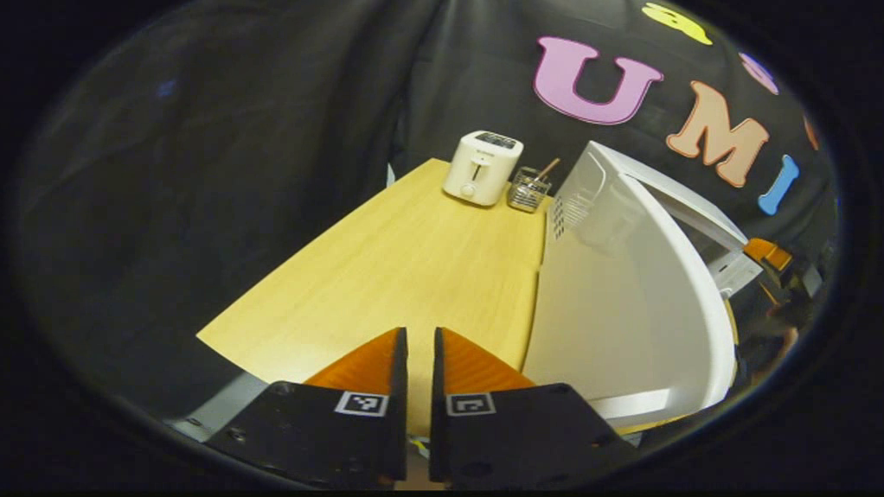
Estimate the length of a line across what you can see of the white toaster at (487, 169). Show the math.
True size ≈ 12.0 cm
Opposite edges: (454, 155), (508, 178)
Size in the image = sqrt((508 - 454)^2 + (178 - 155)^2) = 59 px
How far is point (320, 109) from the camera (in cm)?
47.4
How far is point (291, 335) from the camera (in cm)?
26.5
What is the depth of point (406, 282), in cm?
37.1
